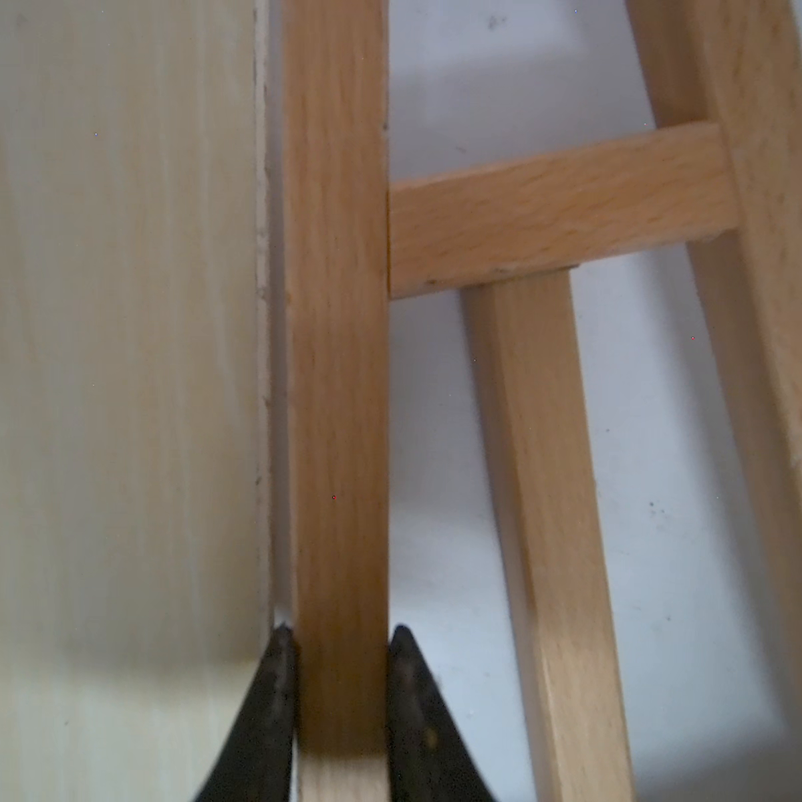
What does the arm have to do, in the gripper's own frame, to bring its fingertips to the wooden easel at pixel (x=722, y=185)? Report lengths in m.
It's 0.073 m to the right, 0.082 m up and 0.031 m forward in the gripper's frame.
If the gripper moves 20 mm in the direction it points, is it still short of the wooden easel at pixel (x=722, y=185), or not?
Yes
